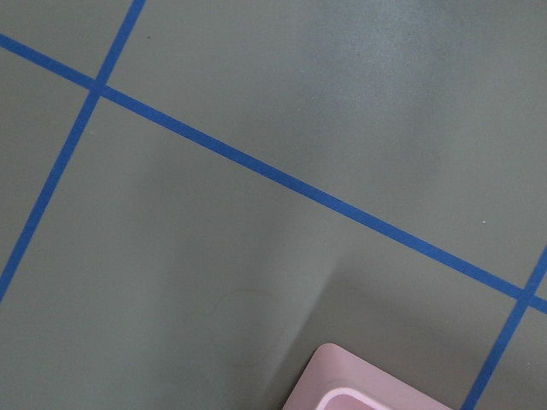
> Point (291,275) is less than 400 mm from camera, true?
Yes
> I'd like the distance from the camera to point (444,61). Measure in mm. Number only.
326
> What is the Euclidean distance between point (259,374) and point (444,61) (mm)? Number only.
305
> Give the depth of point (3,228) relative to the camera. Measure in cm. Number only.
34.2
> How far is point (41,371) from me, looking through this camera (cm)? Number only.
34.4
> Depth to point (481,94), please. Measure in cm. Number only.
32.6
